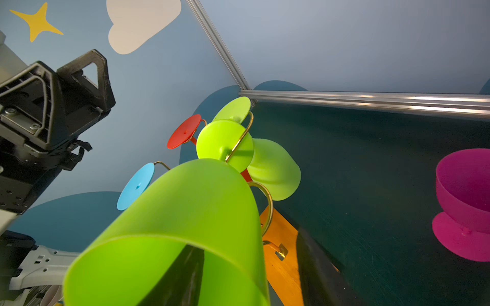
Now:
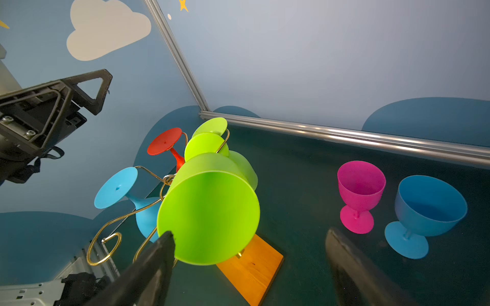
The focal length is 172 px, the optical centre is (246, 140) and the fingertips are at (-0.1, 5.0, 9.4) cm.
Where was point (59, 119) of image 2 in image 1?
[54, 111]
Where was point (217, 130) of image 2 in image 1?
[237, 115]
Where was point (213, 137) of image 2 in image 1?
[230, 125]
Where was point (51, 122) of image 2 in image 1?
[47, 114]
